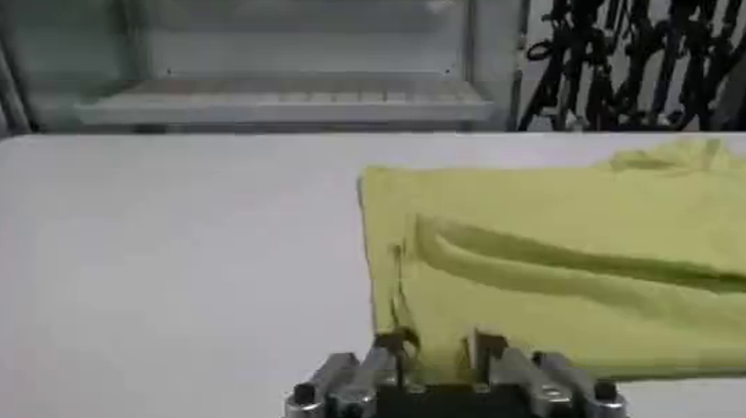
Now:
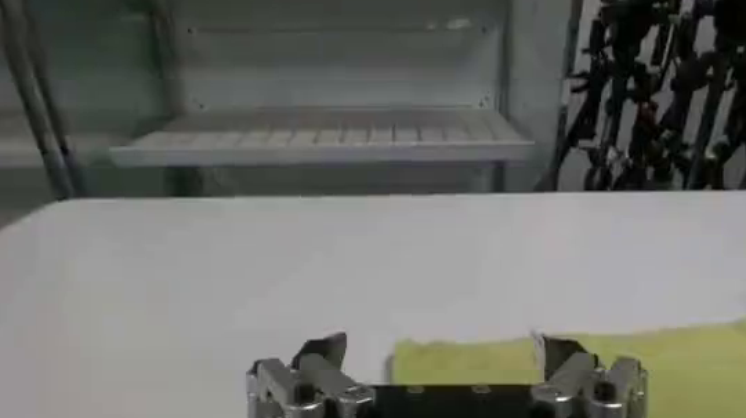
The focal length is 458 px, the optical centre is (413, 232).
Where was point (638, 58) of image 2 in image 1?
[596, 25]
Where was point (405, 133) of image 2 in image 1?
[371, 95]
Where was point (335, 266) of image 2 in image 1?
[285, 183]
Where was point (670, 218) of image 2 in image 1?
[601, 151]
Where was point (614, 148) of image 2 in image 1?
[573, 112]
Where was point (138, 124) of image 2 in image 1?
[105, 86]
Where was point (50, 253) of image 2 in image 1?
[13, 174]
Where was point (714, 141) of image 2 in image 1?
[669, 109]
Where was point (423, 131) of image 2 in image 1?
[389, 94]
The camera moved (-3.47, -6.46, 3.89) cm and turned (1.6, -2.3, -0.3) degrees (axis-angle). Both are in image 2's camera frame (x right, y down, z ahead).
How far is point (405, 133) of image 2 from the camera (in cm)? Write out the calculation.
In image 1: (371, 95)
Lens distortion: small
Without the rotation = (371, 95) rotated by (-1.6, 2.3, 0.3) degrees = (390, 109)
Disparity in y = 109 - 133 = -24 px
Pixels from centre = 109 - 232 = -123 px
Depth = (focal length * move down - pixels from centre * move ahead) / disparity = (458 * (-6.46) - (-123) * 3.89) / (-24) = (-2958.68 - (-478.47)) / (-24) = -2480.21 / (-24) = 103.3 cm
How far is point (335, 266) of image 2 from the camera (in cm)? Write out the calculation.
In image 1: (285, 183)
Lens distortion: small
Without the rotation = (285, 183) rotated by (-1.6, 2.3, 0.3) degrees = (305, 196)
Disparity in y = 196 - 266 = -70 px
Pixels from centre = 196 - 232 = -36 px
Depth = (focal length * move down - pixels from centre * move ahead) / disparity = (458 * (-6.46) - (-36) * 3.89) / (-70) = (-2958.68 - (-140.04)) / (-70) = -2818.64 / (-70) = 40.3 cm
